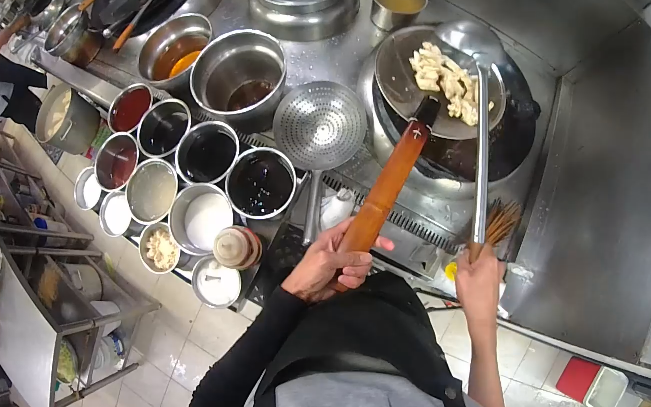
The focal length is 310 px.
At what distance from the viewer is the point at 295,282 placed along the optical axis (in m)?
0.421

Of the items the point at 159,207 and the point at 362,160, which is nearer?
the point at 159,207

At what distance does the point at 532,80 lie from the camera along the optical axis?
88.9cm

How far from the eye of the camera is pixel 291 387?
0.265 m

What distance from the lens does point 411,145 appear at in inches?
20.50

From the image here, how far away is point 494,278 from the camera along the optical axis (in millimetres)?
391

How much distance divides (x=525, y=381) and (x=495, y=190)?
1.478 meters

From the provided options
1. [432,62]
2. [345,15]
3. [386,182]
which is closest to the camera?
[386,182]

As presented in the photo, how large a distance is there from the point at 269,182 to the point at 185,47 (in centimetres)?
53.2

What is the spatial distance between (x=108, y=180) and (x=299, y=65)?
67.6 centimetres

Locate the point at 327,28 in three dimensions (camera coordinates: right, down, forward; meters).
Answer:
(-0.005, -0.567, 0.885)

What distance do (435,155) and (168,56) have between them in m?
0.819

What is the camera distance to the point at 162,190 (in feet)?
2.176

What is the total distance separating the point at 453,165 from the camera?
0.701m

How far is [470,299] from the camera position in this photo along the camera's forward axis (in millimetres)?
395

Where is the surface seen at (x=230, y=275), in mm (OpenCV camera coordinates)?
(-224, 165, 680)

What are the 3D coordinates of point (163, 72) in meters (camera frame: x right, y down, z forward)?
(-0.512, -0.409, 0.802)

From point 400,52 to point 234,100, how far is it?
1.690 ft

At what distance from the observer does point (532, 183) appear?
80.9cm

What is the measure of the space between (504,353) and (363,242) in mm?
1598

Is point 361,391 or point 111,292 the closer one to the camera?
point 361,391

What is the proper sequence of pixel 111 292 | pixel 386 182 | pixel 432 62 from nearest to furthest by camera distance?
pixel 386 182 < pixel 432 62 < pixel 111 292
